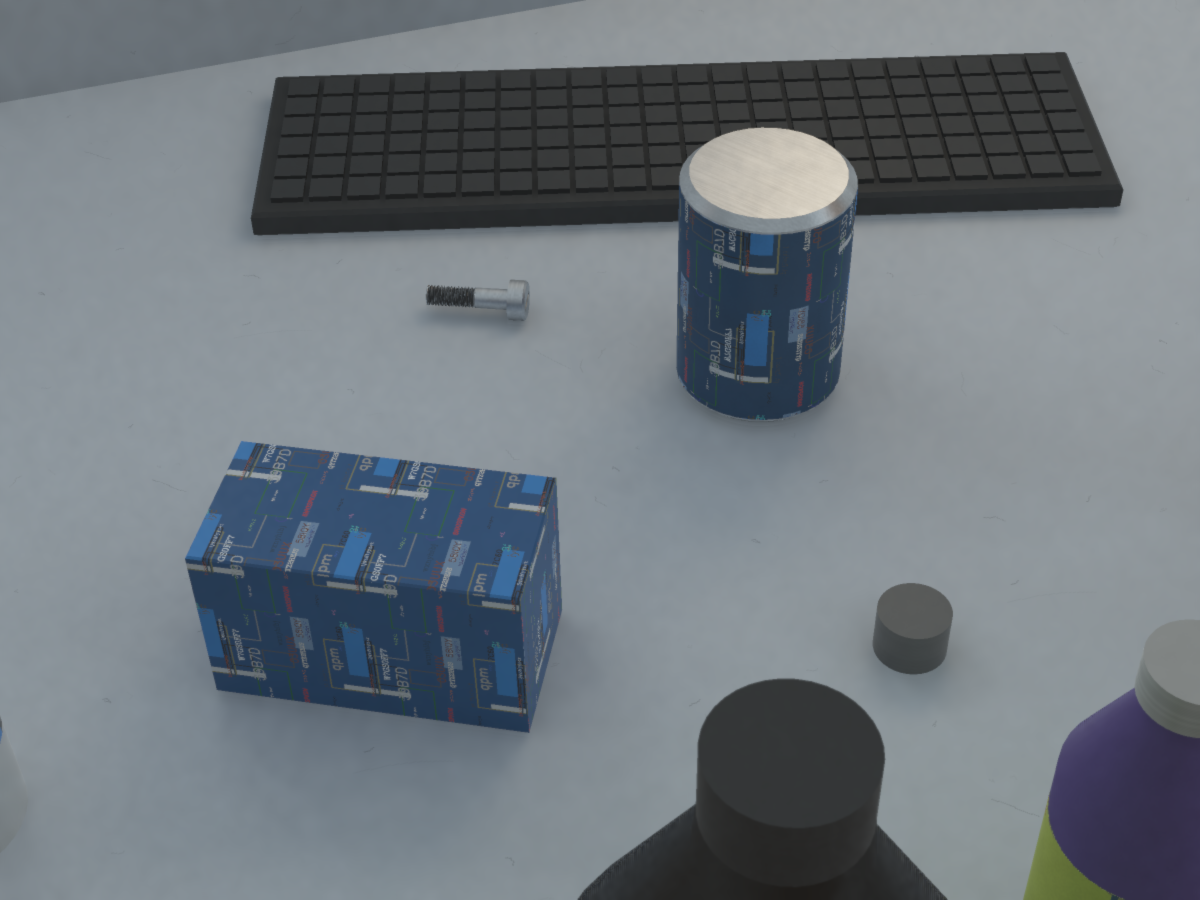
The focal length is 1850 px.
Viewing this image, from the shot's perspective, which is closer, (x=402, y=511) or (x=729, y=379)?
(x=402, y=511)

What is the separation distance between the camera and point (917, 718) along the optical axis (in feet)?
2.280

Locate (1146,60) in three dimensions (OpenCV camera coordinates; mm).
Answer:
(305, -217, 1033)

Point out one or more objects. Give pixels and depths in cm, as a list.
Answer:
- cylinder (912, 628): 70.1 cm
- keyboard (650, 128): 96.0 cm

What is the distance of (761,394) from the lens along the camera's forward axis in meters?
0.801

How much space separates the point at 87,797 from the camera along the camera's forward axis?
2.212ft

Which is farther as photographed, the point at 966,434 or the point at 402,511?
the point at 966,434

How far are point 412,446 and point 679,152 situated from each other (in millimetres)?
235

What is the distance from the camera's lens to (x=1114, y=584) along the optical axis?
2.438 ft

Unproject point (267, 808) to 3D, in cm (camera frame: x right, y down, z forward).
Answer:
(-12.0, 13.0, 66.9)

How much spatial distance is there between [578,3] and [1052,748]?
580 millimetres

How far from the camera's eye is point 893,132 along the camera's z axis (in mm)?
954

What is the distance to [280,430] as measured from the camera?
2.686 feet

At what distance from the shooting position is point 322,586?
65.6 centimetres

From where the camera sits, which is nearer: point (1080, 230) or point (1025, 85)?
point (1080, 230)

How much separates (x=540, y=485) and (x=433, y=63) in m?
0.433

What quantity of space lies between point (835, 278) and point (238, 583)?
28.0 cm

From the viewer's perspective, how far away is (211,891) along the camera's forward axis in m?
0.644
